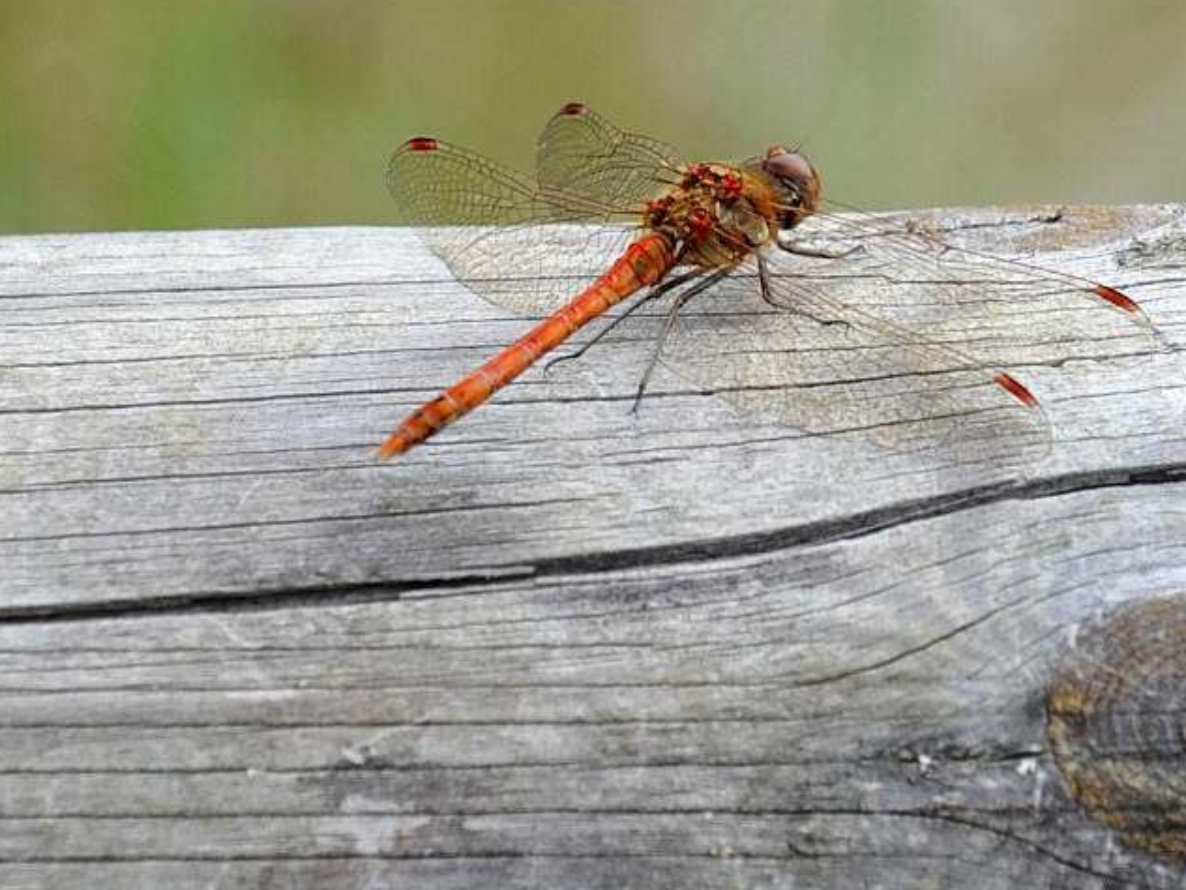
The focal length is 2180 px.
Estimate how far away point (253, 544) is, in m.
0.126
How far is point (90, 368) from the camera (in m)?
0.135
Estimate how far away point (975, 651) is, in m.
0.123
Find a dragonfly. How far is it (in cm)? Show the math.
Position in the image: (806, 270)
Opposite edges: (396, 201), (1151, 345)
Size in the image = √((1151 − 396)² + (345 − 201)²) = 769 px
Physical size ≈ 5.3 cm
Distance from the camera = focal length × physical size ÷ size in the image = 2180 × 5.3 ÷ 769 = 15.0 cm
